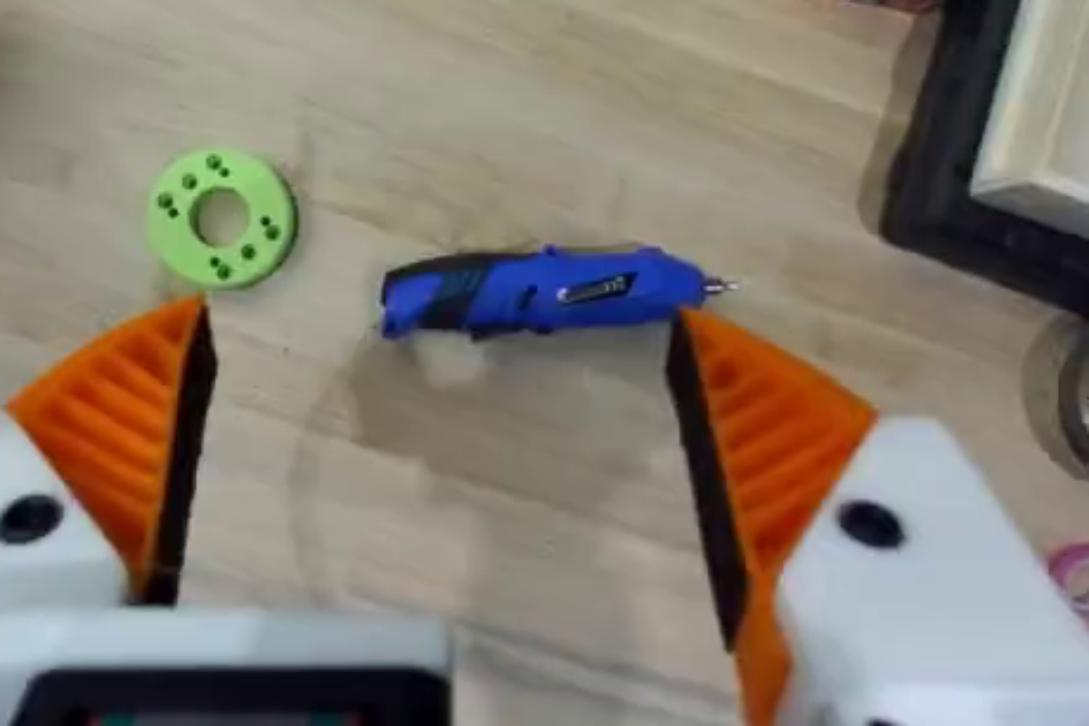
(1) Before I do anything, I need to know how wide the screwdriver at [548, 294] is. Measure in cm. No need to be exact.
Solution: 5 cm
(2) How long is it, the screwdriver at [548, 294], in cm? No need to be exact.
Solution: 21 cm
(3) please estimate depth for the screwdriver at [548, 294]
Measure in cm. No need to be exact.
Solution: 52 cm
